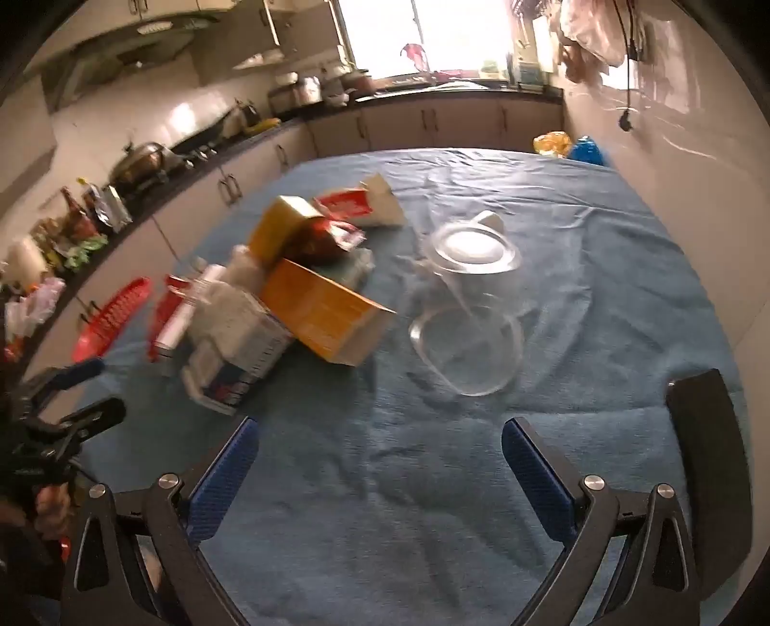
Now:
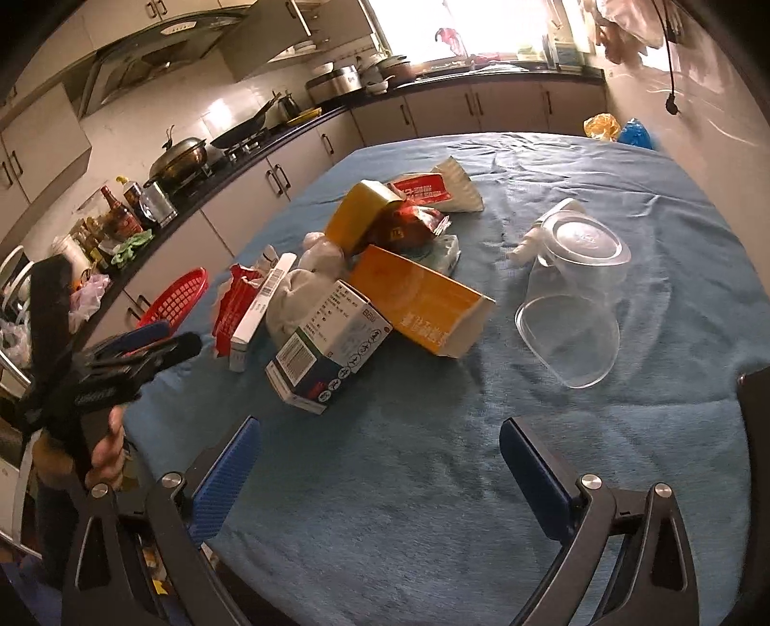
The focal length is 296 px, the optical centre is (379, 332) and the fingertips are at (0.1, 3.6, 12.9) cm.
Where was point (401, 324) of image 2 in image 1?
[300, 333]
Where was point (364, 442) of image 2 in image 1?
[265, 442]
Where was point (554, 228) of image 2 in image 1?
[442, 238]
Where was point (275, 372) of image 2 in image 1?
[188, 375]
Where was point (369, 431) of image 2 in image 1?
[269, 432]
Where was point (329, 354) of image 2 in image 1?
[232, 359]
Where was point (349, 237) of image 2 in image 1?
[267, 250]
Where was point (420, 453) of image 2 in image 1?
[312, 454]
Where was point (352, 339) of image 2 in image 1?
[254, 346]
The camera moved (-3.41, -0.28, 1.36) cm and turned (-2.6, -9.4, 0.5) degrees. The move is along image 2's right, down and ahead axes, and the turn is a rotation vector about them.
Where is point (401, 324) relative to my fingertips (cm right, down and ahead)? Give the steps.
Match in image 1: (300, 333)
Lens distortion: small
Corrected for the turn = (300, 333) rotated by (2.6, 9.4, -0.5) degrees = (350, 320)
Shift in x = 350 - 401 = -51 px
Pixels from centre = 350 - 379 = -29 px
Depth = (focal length * move right - pixels from centre * move ahead) / shift = (296 * (-3.41) - (-29) * 1.36) / (-51) = (-1009.36 - (-39.44)) / (-51) = -969.92 / (-51) = 19.0 cm
Right of the camera = (x - centre x) * depth / focal length = (401 - 379) * 19.0 / 296 = 1.4 cm
Down from the camera = (y - centre y) * depth / focal length = (324 - 332) * 19.0 / 296 = -0.5 cm
Offset = (right, down, depth) - fingertips = (1.4, -0.5, 19.0) - (0.1, 3.6, 12.9) = (1.3, -4.1, 6.1) cm
Would closing now pinch that exact spot? no
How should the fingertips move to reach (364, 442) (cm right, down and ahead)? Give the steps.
Match in image 1: (265, 442)
Lens distortion: too large to triangulate
Estimated depth: about 16.7 cm
Right of the camera: about -0.9 cm
Down from the camera: about 6.5 cm
Offset = (right, down, depth) - fingertips = (-0.9, 6.5, 16.7) - (0.1, 3.6, 12.9) = (-1.0, 2.9, 3.8) cm
Would closing now pinch that exact spot? no
